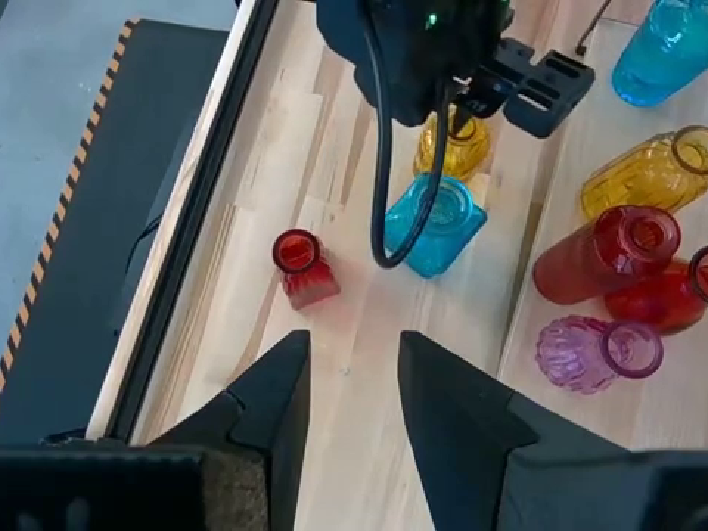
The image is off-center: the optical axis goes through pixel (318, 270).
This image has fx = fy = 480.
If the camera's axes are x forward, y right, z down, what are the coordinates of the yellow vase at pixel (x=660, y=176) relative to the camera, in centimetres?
33.6, 24.4, -6.7

